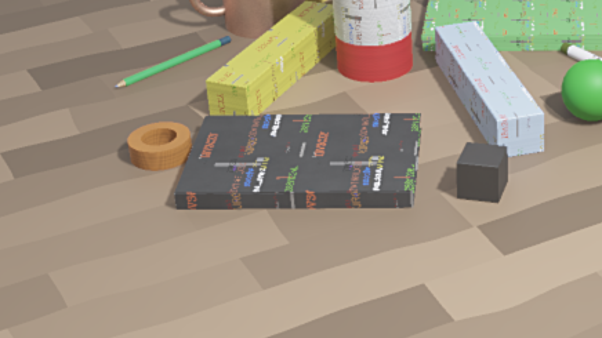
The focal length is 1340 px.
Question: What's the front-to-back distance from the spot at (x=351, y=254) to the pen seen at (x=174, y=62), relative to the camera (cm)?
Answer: 32 cm

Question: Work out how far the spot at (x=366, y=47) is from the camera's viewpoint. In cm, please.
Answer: 130 cm

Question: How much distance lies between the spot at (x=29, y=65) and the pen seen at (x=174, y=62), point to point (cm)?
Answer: 15 cm

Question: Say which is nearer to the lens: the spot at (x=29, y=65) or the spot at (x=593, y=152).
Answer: The spot at (x=593, y=152)

